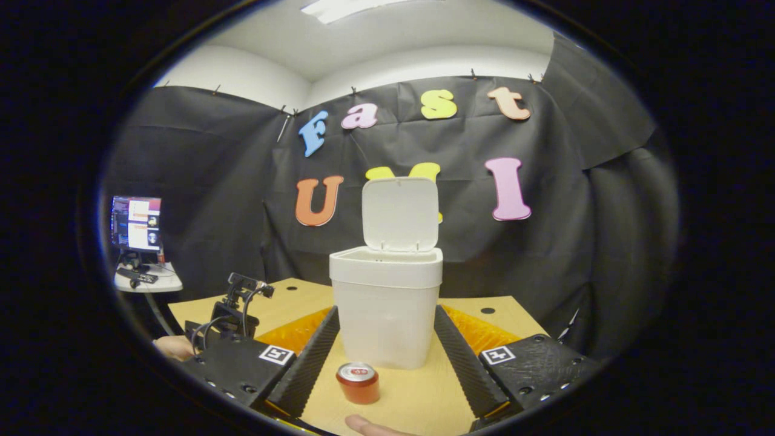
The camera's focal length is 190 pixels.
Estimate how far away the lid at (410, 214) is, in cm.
47.5
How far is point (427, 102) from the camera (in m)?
0.838
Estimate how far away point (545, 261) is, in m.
0.615
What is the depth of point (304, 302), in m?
0.682
